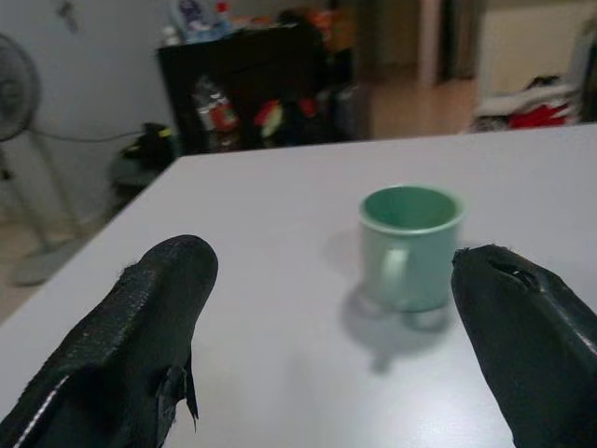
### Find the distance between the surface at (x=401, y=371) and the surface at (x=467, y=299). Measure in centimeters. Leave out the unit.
19.6

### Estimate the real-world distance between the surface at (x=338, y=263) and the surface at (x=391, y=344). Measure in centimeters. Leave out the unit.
10.7

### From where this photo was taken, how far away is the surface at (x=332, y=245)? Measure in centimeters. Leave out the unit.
40.0

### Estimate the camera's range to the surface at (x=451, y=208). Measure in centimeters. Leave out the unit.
29.2

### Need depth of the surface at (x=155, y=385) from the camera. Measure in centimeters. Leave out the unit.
6.6

